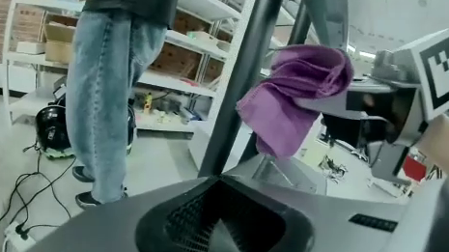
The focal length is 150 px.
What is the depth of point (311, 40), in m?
3.064
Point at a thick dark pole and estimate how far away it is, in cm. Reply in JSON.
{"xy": [259, 30], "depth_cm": 22.2}
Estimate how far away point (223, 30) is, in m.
1.909
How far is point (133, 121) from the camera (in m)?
1.019
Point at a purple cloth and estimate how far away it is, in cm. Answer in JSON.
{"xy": [304, 71], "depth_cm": 13.8}
